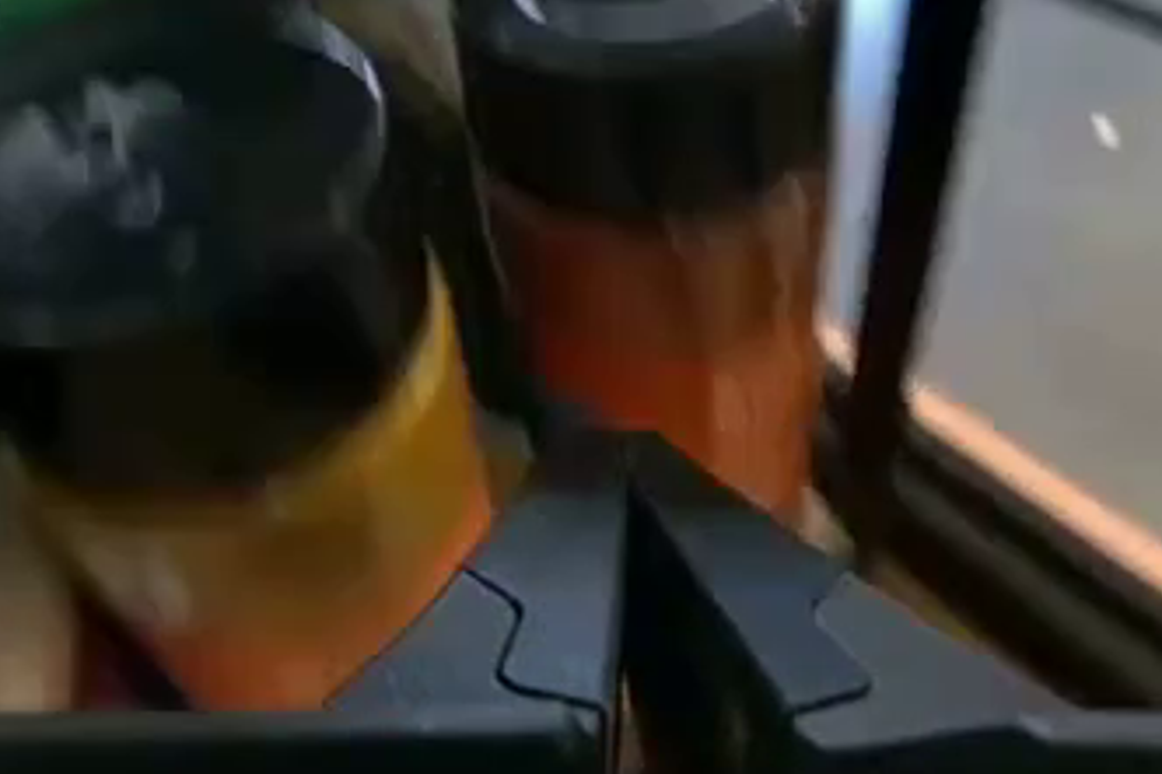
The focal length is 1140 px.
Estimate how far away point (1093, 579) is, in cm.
20.5
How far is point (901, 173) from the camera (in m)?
0.142
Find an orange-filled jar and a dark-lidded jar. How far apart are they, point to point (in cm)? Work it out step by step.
Orange-filled jar: pixel (649, 1), depth ≈ 11.6 cm
Dark-lidded jar: pixel (106, 369), depth ≈ 9.4 cm
Offset in the image plane ≈ 5.9 cm
Depth offset = 11.6 − 9.4 = 2.2 cm
Total distance = √(offset in the image plane² + depth offset²) = √(5.9² + 2.2²) = 6.3 cm
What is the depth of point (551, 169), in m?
0.121
